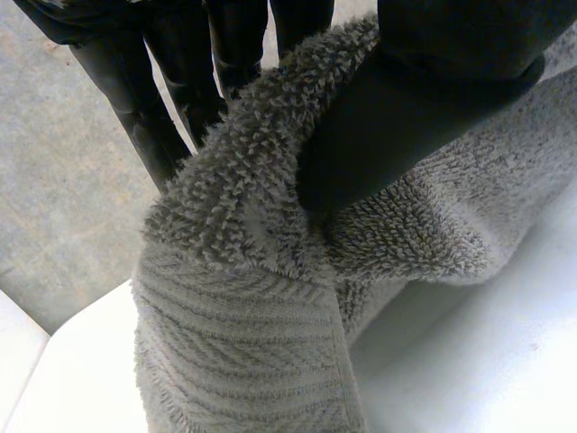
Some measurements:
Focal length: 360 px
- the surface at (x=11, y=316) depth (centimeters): 60.0
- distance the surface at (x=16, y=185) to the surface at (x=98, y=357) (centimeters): 33.7
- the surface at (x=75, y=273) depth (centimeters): 66.8
